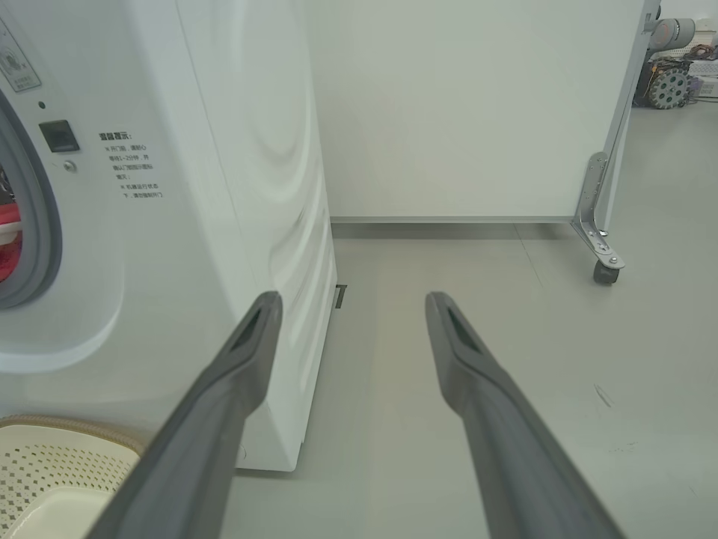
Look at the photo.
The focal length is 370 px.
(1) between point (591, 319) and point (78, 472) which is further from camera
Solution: point (591, 319)
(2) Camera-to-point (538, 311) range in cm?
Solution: 79.0 cm
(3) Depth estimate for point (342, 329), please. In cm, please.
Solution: 77.1 cm
